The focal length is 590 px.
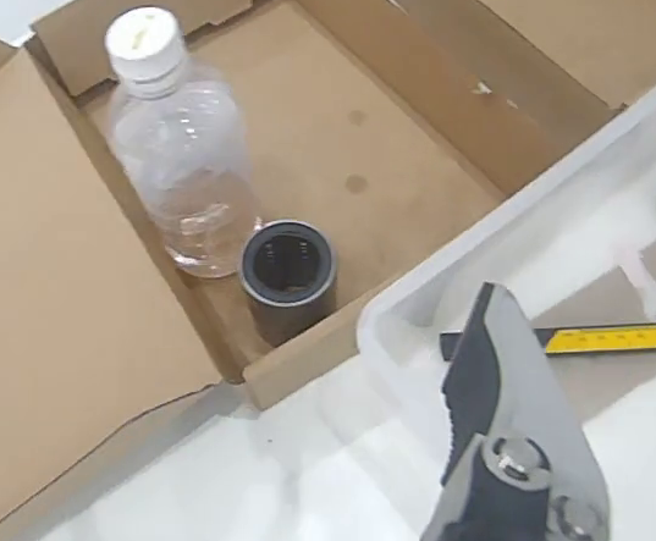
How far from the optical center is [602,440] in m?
0.337

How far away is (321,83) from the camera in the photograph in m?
0.446

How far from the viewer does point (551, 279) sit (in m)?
0.375

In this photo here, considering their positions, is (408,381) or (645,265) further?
(645,265)

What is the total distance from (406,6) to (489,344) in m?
0.413

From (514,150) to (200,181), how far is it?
0.190m

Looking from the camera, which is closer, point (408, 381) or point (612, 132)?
point (408, 381)

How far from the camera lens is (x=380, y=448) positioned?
0.335m

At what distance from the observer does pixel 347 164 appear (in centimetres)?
41.4

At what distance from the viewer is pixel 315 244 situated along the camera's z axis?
310mm

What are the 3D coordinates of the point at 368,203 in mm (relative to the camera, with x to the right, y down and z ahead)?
(26, -44, 401)

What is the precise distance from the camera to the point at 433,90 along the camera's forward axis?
1.325 ft

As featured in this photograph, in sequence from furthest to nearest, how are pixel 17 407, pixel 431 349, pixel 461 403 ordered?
pixel 431 349
pixel 17 407
pixel 461 403

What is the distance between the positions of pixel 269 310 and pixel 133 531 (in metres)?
0.147

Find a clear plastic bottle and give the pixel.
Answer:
[181, 160]

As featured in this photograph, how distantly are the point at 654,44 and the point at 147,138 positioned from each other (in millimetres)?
375

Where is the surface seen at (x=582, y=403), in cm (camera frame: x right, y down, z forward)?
(13.1, 6.9, 34.5)

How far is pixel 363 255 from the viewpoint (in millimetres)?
385
